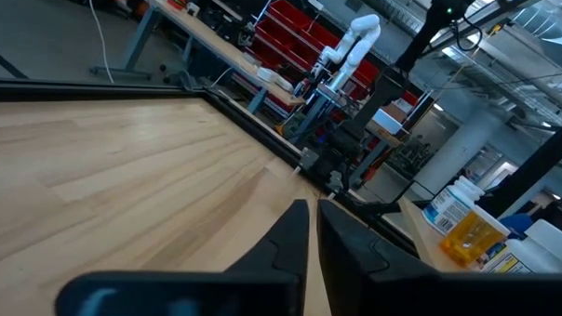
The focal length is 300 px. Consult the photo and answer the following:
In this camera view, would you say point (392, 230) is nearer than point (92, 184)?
No

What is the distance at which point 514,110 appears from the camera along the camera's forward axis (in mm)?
4767

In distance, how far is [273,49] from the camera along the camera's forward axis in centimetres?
546.3

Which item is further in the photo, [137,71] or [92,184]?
[137,71]

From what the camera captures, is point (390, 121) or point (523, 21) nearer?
point (390, 121)

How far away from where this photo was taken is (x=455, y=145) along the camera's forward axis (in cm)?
494.7

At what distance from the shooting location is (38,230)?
0.822ft

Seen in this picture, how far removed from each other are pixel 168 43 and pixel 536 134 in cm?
605.7

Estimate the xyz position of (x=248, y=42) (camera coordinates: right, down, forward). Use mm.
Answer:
(-377, -1371, 3596)

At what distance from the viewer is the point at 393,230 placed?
0.77 metres

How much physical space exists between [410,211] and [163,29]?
17.079 ft

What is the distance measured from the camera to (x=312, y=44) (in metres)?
5.33

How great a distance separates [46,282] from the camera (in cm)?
22.2

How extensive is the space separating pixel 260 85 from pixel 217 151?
187.4cm

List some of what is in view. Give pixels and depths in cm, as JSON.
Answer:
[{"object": "amber bottle", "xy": [472, 237], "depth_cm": 34.5}]

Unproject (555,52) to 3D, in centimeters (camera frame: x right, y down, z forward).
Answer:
(360.5, -138.9, 386.7)

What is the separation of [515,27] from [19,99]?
542.4 cm

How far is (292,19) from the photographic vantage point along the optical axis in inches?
208.04
